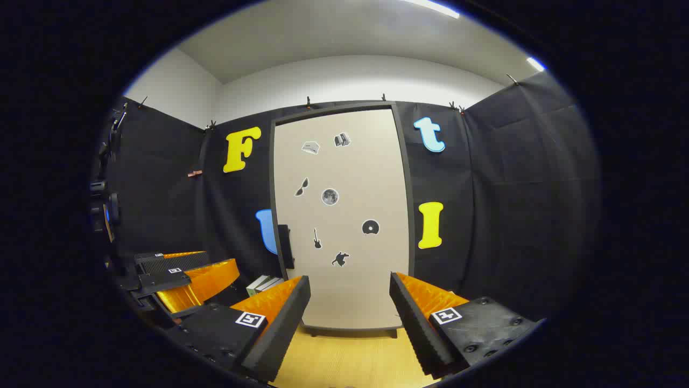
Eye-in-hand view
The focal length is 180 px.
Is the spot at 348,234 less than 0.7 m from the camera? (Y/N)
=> Y.
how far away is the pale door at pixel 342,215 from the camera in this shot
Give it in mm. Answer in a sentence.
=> The pale door at pixel 342,215 sits 409 mm from the camera.
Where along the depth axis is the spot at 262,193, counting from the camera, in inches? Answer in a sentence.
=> The depth of the spot at 262,193 is 34.4 in.
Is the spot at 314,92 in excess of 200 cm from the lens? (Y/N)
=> N.
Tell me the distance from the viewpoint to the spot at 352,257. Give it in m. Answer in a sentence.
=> The spot at 352,257 lies at roughly 0.403 m from the camera.
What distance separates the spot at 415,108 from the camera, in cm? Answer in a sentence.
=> The spot at 415,108 has a depth from the camera of 89.7 cm.
